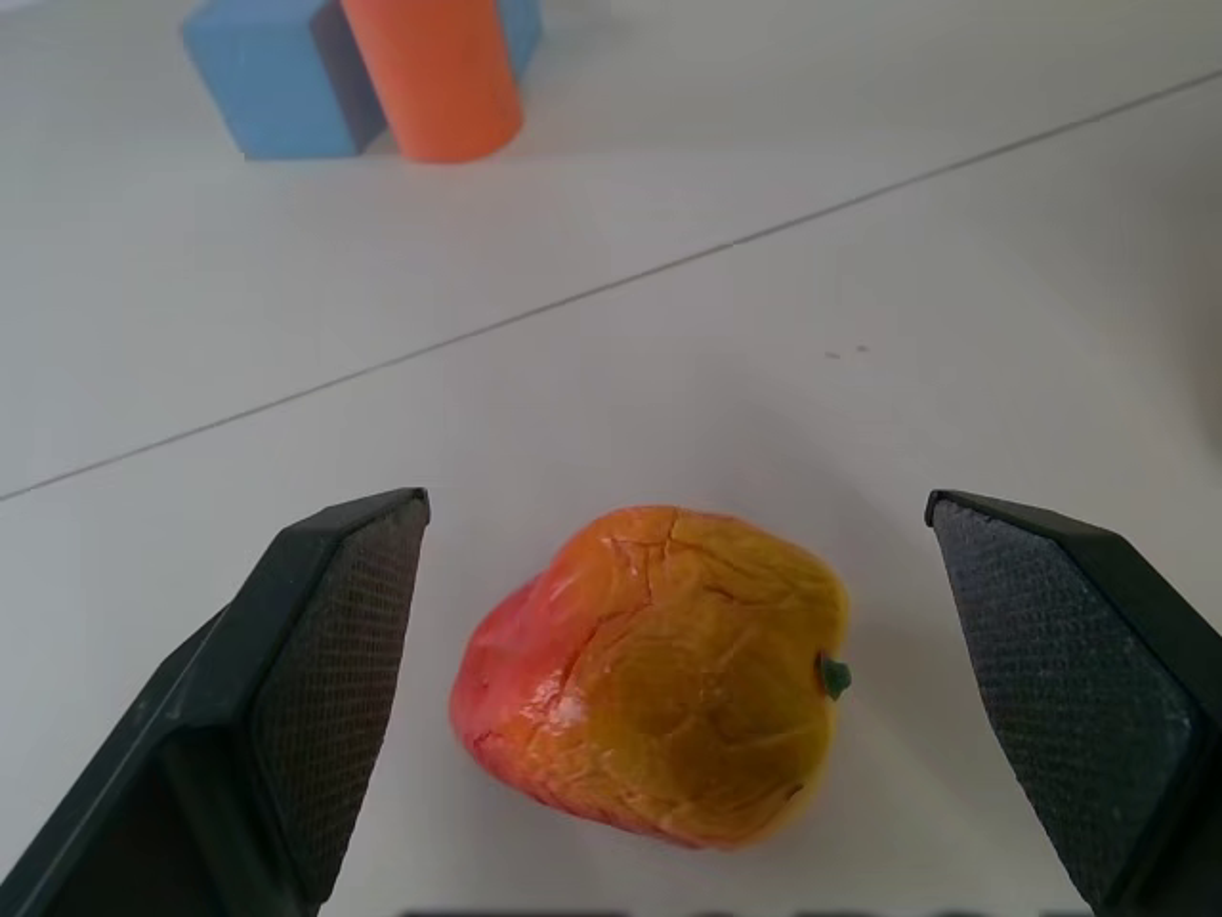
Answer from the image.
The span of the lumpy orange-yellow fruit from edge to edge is 59 mm.
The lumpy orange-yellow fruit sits 105 mm from the camera.
